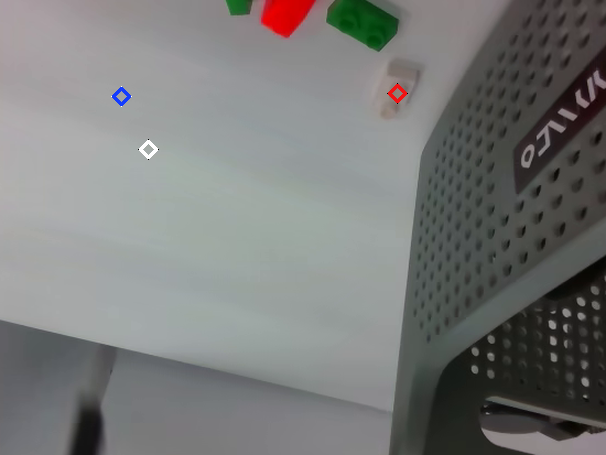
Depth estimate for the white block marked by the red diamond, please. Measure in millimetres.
349 millimetres
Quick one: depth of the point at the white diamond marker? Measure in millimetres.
440 millimetres
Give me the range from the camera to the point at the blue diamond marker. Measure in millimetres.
400 millimetres
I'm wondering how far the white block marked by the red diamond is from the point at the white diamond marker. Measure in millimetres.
176 millimetres
